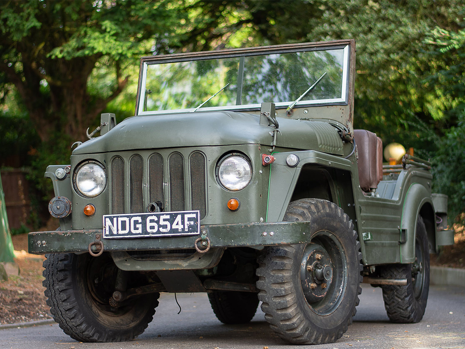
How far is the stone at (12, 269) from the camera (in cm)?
1108.6
